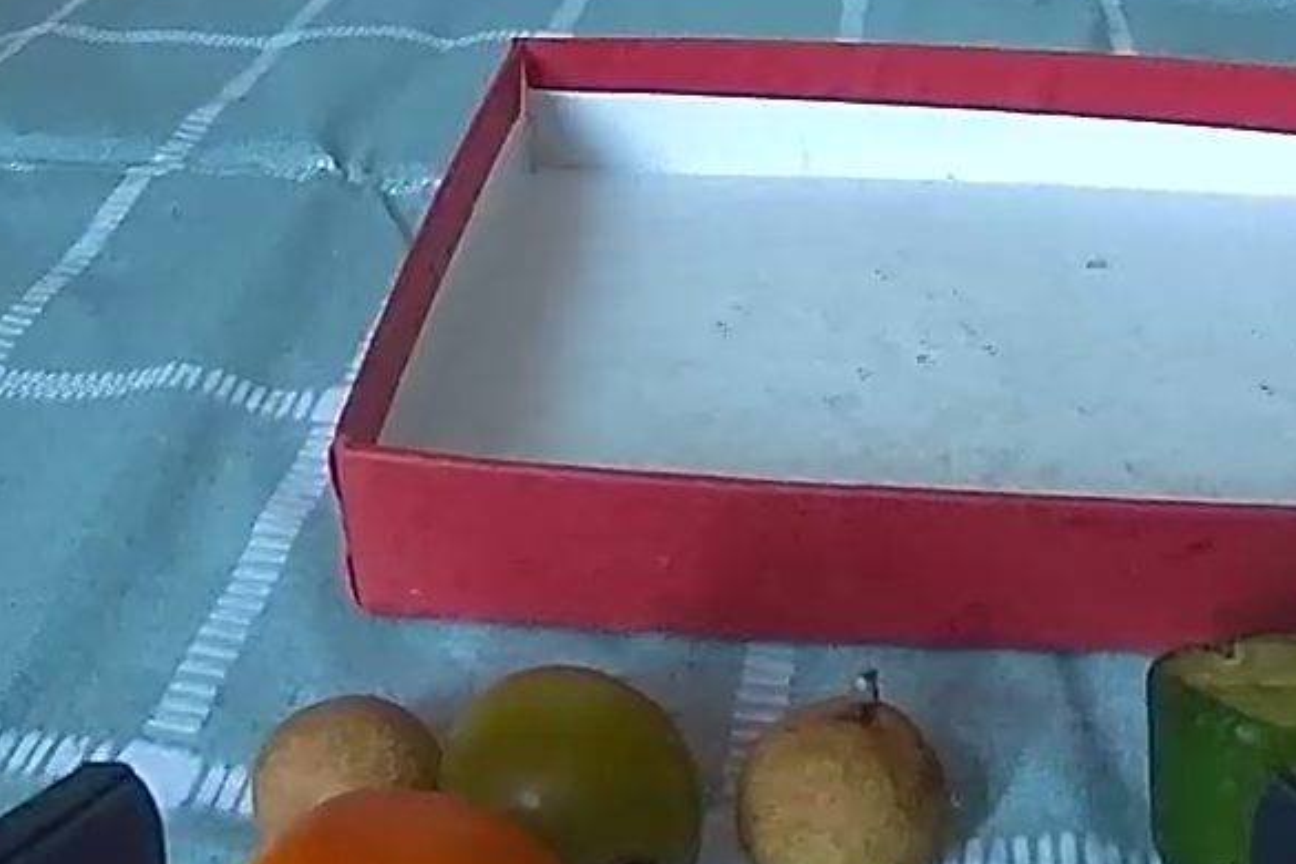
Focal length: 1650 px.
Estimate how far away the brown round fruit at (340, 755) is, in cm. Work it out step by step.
Actual size ≈ 2.6 cm
Endpoints: (252, 785), (427, 727)
Apparent size = √((427 - 252)² + (785 - 727)²) = 184 px
Distance = focal length · actual size / apparent size = 1650 · 2.6 / 184 = 23.3 cm
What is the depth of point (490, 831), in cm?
18.1
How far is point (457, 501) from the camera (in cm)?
25.4
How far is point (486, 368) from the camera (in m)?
0.335
